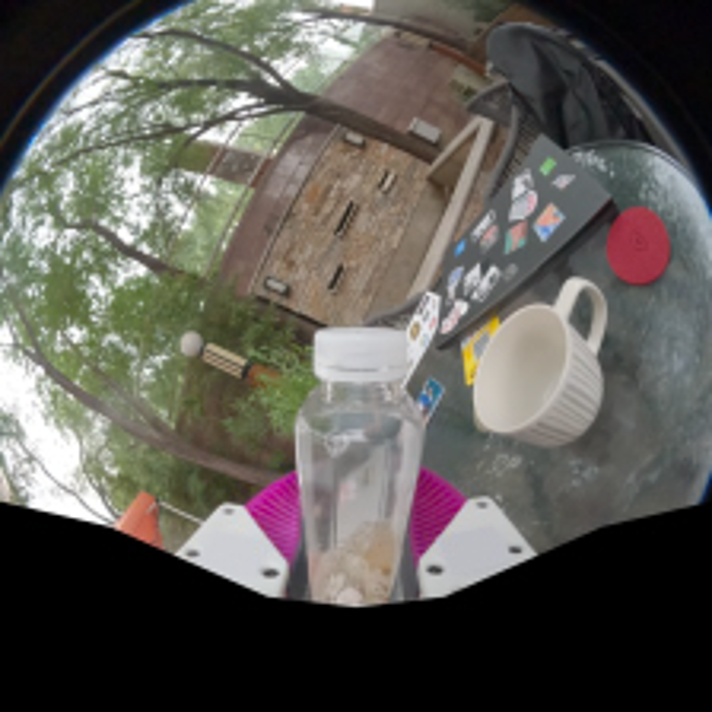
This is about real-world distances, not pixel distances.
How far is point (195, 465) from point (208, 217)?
2.776 metres

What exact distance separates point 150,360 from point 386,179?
328.2 centimetres

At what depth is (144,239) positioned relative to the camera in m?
2.180

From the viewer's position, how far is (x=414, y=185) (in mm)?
2792

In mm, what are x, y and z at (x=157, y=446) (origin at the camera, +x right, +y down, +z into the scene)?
(-2259, 1039, 2381)

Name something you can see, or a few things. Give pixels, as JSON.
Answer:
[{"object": "cream mug", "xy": [541, 370]}, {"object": "tabletop", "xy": [656, 357]}]

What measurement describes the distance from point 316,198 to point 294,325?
1512 mm

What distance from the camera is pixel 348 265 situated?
3.051m

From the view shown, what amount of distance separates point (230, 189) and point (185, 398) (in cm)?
235.0

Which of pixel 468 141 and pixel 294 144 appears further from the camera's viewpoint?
pixel 294 144

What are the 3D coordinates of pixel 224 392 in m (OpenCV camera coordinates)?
(-1.331, 0.379, 2.526)

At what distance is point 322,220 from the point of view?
9.537ft

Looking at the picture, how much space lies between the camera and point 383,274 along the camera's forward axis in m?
3.081

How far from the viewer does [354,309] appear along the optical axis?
3.188 metres

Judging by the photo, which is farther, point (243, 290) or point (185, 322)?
point (243, 290)

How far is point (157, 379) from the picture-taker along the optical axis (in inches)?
91.95

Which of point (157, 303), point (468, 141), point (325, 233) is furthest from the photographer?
point (325, 233)

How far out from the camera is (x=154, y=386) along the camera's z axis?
2332 millimetres
